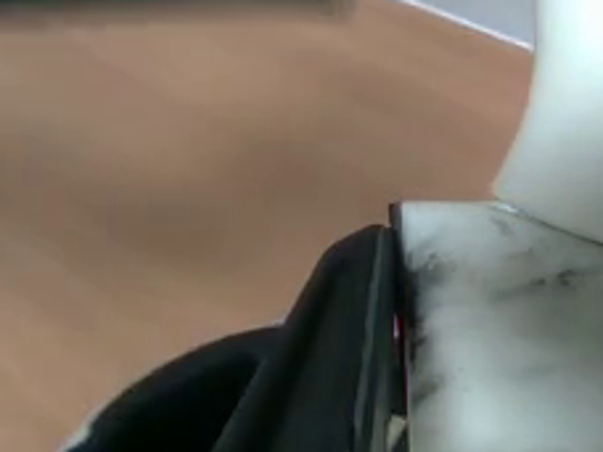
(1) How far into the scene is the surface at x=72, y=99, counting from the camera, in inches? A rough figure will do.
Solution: Depth: 31in.
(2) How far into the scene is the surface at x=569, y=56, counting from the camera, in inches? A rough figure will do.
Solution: Depth: 4in.
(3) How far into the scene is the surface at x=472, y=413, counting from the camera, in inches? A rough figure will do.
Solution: Depth: 5in.
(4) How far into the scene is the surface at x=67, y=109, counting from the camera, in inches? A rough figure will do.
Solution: Depth: 30in.
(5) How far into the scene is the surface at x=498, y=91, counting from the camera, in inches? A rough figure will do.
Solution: Depth: 27in.
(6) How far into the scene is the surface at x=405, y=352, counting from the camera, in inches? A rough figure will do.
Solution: Depth: 5in.
